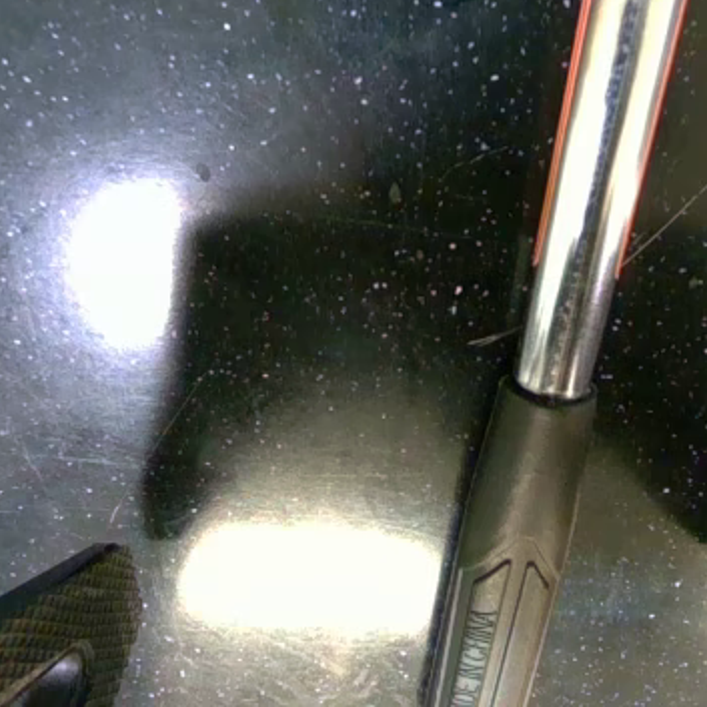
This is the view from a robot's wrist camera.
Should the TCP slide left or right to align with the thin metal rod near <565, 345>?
right
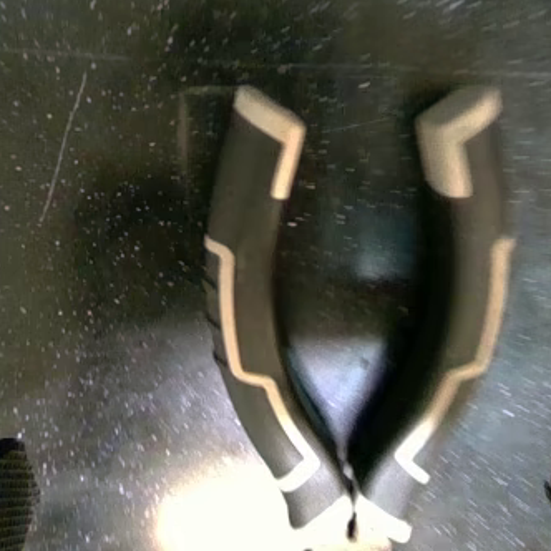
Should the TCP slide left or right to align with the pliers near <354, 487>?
right
